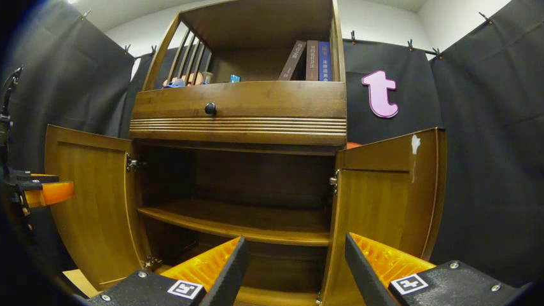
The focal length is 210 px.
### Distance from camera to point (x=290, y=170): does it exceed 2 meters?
No.

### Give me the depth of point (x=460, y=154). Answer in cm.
68.9 centimeters.

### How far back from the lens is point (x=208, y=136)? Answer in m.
0.422 meters.

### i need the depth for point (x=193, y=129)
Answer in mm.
433 millimeters.

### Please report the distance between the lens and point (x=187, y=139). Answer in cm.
43.4 centimeters.

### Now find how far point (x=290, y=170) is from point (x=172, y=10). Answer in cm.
299.7 centimeters.

